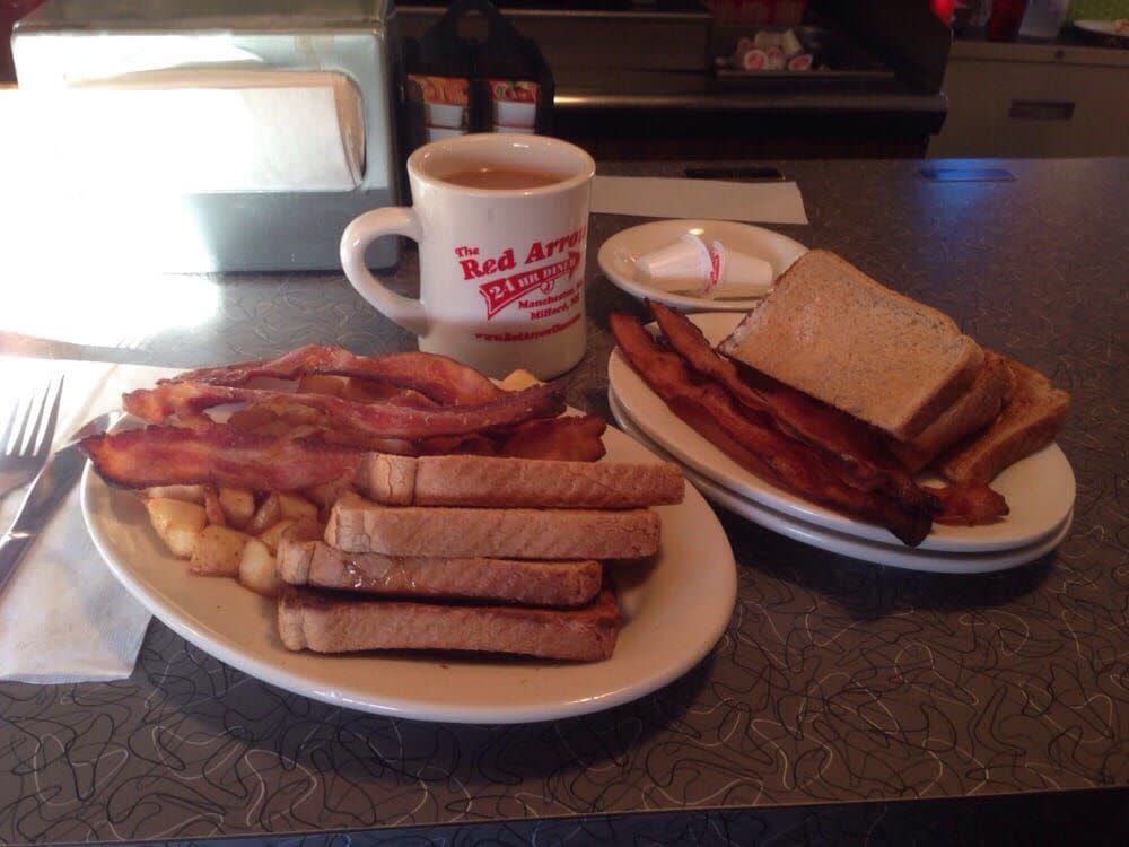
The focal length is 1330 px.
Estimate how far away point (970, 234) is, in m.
0.841
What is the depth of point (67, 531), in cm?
51.4
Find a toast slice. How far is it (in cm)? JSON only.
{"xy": [444, 628], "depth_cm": 44.3}
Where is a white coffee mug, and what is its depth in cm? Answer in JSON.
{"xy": [490, 251], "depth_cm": 57.8}
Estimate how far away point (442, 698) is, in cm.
42.6
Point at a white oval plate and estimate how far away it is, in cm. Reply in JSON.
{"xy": [444, 684], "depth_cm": 43.3}
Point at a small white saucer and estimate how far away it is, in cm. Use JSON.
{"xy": [707, 229], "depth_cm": 74.7}
